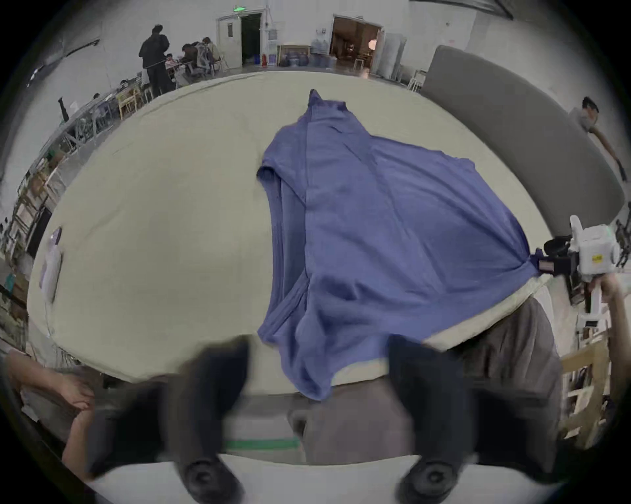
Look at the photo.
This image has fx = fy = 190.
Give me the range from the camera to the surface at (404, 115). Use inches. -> 19.9
